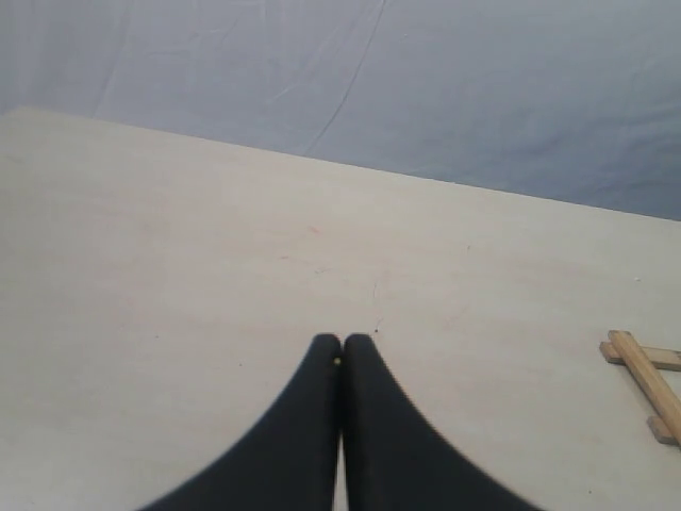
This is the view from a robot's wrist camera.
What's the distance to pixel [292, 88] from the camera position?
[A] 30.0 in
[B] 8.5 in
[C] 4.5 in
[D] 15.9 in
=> A
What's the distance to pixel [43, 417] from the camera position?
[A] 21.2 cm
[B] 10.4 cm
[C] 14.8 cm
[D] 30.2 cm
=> D
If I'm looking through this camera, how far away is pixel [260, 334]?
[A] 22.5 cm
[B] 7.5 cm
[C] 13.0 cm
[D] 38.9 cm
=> D
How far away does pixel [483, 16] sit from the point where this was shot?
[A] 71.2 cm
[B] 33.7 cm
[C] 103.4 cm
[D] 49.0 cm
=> A
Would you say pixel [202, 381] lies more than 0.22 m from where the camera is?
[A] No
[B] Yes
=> B
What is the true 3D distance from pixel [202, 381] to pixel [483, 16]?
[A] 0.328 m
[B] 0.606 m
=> B
